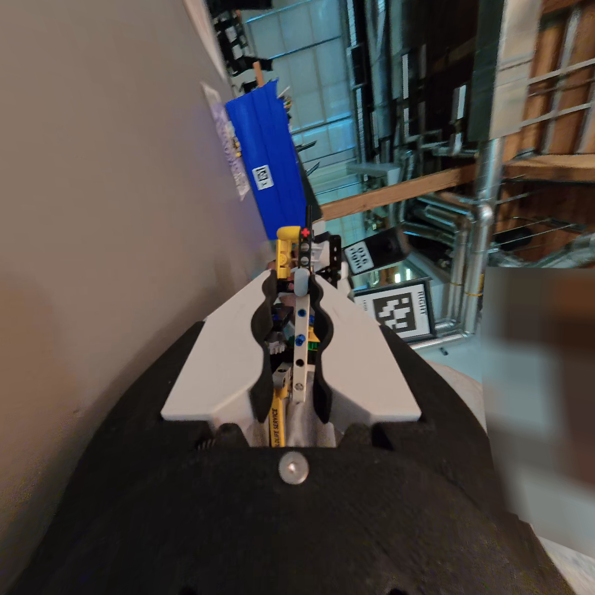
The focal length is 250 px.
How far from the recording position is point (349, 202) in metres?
2.940

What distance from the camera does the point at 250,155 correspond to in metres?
0.491

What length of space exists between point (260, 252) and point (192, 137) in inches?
8.88

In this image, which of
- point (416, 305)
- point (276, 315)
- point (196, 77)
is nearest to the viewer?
point (276, 315)

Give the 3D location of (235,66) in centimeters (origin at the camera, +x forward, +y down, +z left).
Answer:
(328.8, -304.3, 82.3)

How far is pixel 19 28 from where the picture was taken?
83 millimetres

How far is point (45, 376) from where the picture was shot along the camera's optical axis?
6.5cm

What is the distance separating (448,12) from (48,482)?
5.008m

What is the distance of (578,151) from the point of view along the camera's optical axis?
7.406 ft

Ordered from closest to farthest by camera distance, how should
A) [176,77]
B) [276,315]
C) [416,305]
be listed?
[276,315]
[176,77]
[416,305]

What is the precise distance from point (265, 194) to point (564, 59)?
3.496 metres

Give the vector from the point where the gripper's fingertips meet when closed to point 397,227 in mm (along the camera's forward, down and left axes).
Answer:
(168, -75, -128)

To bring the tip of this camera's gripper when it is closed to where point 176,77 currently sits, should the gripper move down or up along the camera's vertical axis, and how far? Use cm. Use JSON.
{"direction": "up", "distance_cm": 18.7}

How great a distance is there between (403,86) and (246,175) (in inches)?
185.73

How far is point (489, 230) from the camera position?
94.21 inches

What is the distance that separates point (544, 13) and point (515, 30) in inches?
23.92

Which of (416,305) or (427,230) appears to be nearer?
(416,305)

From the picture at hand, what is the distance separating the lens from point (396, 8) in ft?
11.542

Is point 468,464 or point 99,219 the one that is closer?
point 468,464

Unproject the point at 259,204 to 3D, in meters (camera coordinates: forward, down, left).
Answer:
(0.542, -0.201, 0.082)

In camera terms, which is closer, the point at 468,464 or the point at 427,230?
the point at 468,464

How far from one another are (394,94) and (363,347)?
549.5 cm

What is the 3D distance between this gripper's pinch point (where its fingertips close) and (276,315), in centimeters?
2.9

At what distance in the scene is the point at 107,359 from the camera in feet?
0.277

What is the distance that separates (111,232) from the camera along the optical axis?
0.331ft

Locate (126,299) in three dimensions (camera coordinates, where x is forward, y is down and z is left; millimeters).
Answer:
(100, 1, 68)

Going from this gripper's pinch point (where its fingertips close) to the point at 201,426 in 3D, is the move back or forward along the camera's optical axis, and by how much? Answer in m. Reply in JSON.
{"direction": "back", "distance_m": 0.091}
